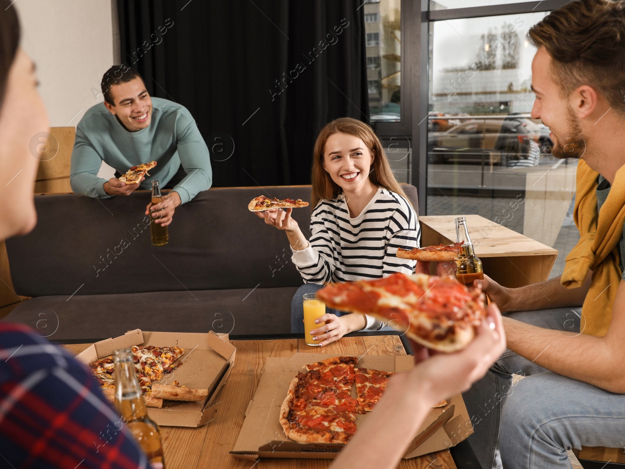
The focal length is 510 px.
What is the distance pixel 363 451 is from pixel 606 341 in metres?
0.96

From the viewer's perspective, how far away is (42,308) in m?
2.80

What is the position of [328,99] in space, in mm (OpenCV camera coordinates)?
(131, -1117, 4275)

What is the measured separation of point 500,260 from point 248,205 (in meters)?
1.43

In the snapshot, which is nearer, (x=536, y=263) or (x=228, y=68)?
(x=536, y=263)

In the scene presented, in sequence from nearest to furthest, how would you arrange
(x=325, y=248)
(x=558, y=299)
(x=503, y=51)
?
(x=558, y=299), (x=325, y=248), (x=503, y=51)

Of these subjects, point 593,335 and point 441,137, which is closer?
point 593,335

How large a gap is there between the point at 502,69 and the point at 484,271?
2.11 meters

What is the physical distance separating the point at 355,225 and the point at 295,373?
3.38ft

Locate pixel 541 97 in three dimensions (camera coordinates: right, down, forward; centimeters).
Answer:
(70, -42, 158)

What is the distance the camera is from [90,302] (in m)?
2.85

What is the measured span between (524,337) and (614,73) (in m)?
0.77

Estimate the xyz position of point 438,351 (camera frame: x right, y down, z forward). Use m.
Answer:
(0.17, 0.16, 0.71)

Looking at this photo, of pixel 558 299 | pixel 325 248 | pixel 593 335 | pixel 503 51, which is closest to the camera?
pixel 593 335

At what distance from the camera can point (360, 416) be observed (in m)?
1.22

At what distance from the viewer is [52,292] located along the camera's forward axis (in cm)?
303

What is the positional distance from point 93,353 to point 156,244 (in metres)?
1.53

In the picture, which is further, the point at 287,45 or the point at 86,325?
the point at 287,45

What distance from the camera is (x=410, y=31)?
423 centimetres

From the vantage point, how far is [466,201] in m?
4.63

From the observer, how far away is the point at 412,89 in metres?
4.34

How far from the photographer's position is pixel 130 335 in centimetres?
162

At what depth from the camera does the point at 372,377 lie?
1.38 m
